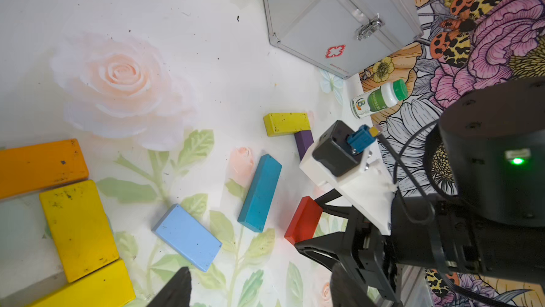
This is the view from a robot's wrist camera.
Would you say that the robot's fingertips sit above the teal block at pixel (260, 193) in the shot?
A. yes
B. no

B

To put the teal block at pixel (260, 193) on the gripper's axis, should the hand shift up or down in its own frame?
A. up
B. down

B

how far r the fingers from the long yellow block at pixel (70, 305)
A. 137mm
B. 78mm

A

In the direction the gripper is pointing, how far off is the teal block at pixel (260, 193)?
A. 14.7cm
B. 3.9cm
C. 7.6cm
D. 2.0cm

A

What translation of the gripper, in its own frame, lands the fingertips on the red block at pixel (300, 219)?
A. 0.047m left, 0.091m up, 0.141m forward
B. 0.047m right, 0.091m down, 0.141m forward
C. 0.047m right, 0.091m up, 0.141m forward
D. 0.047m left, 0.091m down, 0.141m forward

B

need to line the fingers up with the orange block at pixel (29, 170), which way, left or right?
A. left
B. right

A

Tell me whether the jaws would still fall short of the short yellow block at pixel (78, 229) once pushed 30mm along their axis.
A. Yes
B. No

A

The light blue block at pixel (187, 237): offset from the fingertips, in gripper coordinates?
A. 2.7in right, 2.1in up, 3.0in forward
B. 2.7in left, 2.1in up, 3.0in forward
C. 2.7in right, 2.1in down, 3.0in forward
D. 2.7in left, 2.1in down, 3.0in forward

D

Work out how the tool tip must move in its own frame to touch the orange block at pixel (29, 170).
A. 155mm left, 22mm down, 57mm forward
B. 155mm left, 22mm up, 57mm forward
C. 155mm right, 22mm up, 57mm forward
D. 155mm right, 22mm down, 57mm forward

B

